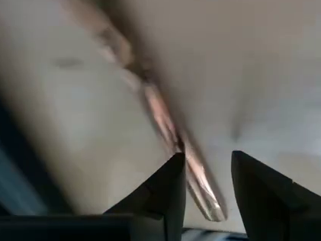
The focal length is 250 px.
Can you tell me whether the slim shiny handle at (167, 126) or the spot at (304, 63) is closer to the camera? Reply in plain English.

In the depth comparison of the slim shiny handle at (167, 126) and the spot at (304, 63), the closer one is the spot at (304, 63).

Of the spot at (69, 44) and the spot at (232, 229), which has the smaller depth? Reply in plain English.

In the comparison between the spot at (69, 44) and the spot at (232, 229), the closer to the camera is the spot at (69, 44).

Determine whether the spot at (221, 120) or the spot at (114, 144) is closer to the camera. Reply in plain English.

Of the spot at (221, 120) and the spot at (114, 144), the shallower in depth is the spot at (221, 120).

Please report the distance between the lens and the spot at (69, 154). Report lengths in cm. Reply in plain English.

The range from the camera to the spot at (69, 154) is 14.7cm.

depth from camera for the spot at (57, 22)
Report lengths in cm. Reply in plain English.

The scene depth at the spot at (57, 22) is 9.2cm.

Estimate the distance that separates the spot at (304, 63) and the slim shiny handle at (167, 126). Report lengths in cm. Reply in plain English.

Measured point to point, the spot at (304, 63) and the slim shiny handle at (167, 126) are 6.0cm apart.

